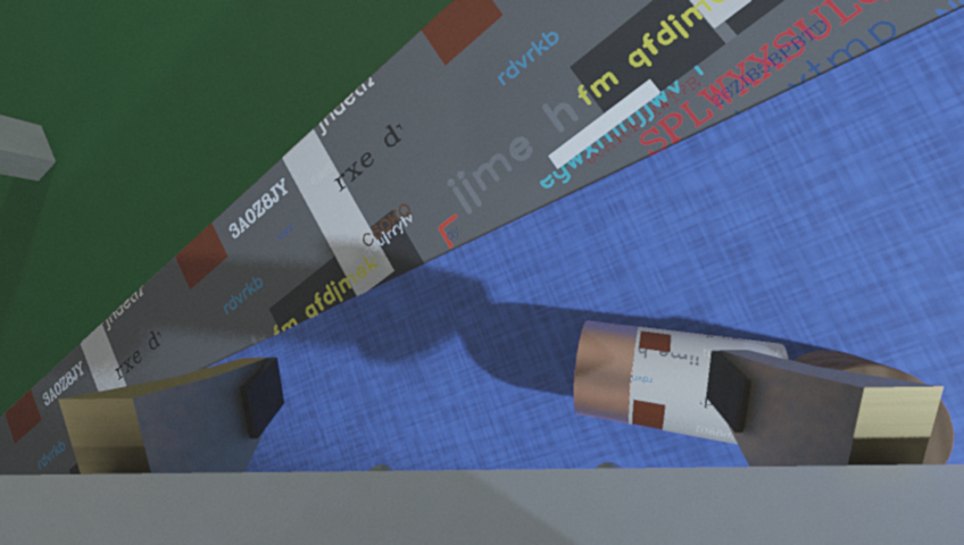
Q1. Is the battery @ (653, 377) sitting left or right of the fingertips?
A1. right

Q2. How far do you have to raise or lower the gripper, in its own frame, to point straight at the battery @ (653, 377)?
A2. 1.2 centimeters down

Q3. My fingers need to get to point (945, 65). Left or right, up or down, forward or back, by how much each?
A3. 14.3 centimeters right, 8.0 centimeters up, 5.6 centimeters forward

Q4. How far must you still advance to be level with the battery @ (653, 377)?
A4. 2.3 centimeters

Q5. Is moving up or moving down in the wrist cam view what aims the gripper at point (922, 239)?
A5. up

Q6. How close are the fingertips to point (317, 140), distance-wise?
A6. 16.9 centimeters

